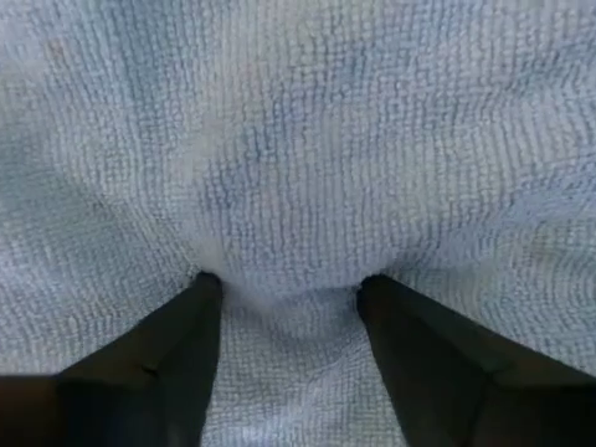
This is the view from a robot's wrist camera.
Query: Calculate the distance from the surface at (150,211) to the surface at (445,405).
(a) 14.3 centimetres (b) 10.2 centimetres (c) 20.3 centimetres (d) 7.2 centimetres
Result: d
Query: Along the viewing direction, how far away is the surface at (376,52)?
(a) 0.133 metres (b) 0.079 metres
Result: b
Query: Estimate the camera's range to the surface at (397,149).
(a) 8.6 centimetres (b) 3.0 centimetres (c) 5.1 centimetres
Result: a
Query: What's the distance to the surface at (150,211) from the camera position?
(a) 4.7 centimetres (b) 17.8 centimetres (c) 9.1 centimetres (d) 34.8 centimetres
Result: c
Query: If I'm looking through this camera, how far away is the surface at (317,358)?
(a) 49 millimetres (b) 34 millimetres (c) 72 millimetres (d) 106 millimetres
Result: d
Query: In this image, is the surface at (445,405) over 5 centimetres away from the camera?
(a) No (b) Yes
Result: b
